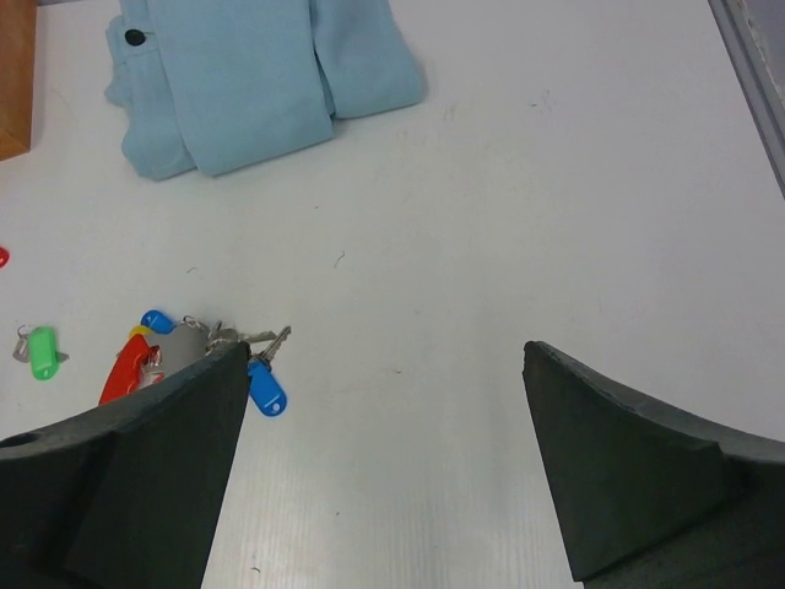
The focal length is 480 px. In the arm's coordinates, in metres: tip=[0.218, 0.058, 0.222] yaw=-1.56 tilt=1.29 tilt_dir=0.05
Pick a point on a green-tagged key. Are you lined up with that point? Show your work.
Green-tagged key: at (42, 344)
Where the gripper would land if lowered straight down: (429, 432)
Offset right in the picture ≈ -0.325 m
Offset up in the picture ≈ 0.078 m
Picture right, in the arm's axes = (cos(yaw), sin(yaw)) = (cos(-1.56), sin(-1.56)) = (0.011, -1.000)
Picture up, in the arm's axes = (-sin(yaw), cos(yaw)) = (1.000, 0.011)
Move = offset right × picture right + offset up × picture up = -0.325 × (0.011, -1.000) + 0.078 × (1.000, 0.011) = (0.074, 0.326) m
New position = tip + move = (0.218, 0.058) + (0.074, 0.326) = (0.292, 0.384) m
Distance to move = √(0.074² + 0.326²) = 0.334 m
Lined up (within 0.02 m)? 0.334 ≥ 0.02, so no
